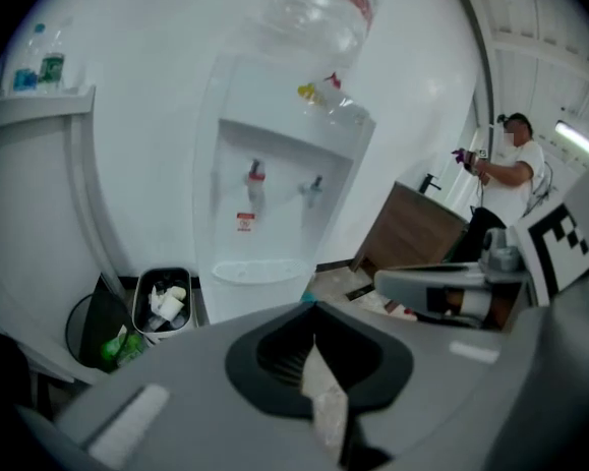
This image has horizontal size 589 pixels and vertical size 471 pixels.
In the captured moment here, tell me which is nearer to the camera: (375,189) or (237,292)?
(237,292)

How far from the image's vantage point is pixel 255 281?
328 mm

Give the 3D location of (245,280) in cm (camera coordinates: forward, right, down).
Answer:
(32.2, -10.6, 9.7)

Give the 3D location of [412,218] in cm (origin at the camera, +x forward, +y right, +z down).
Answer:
(70.8, 65.2, -9.0)

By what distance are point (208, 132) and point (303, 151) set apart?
151mm

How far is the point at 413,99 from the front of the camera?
449 mm

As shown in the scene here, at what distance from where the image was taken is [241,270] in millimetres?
336

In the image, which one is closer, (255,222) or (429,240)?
(255,222)

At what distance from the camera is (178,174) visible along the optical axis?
385 millimetres

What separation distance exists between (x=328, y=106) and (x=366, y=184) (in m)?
0.592

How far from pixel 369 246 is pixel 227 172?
3.274 feet

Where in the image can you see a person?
(505,178)

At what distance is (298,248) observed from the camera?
1.249 ft

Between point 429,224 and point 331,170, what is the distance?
2.402 ft

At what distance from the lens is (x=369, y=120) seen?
8.51 inches

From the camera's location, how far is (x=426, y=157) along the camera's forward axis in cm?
73.9

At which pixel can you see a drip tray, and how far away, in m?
(261, 270), 0.355 m

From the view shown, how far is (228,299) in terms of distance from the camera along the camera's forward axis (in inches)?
14.68
